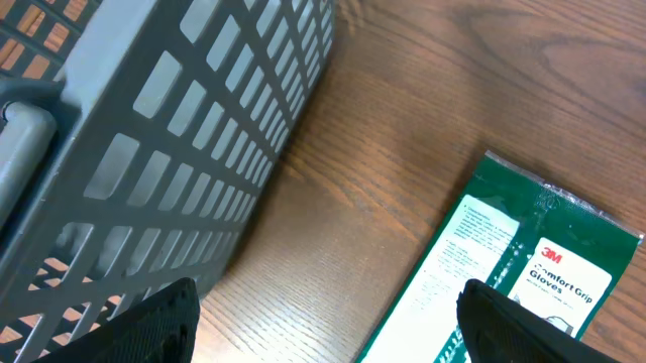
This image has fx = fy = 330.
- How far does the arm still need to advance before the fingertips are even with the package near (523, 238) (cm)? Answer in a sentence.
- Along where the gripper points, the separation between its tips and the package near (523, 238) is 15.9 cm.
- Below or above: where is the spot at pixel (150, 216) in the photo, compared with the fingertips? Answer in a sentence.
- The spot at pixel (150, 216) appears above the fingertips in the photo.
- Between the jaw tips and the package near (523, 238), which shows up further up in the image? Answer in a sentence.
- In the image, the package near (523, 238) appears further up.
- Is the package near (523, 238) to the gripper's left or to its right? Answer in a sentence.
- To bring the tool in line with the package near (523, 238), nudge it right.
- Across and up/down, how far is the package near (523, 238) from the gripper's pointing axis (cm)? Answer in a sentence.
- Aligning the claw with the package near (523, 238) in the gripper's own frame takes 17.0 cm to the right and 9.4 cm down.
